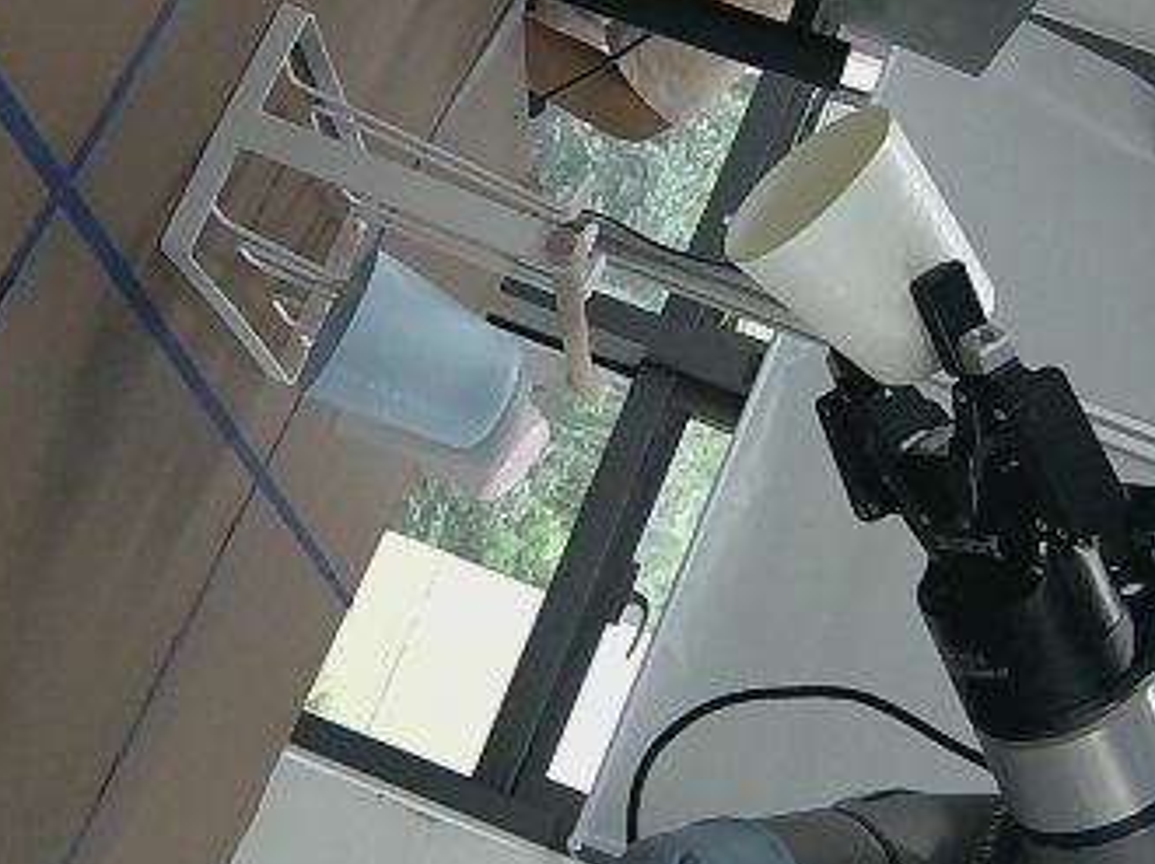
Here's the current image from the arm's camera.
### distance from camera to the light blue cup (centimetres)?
72.7 cm

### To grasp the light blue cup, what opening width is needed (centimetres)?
9.0 cm

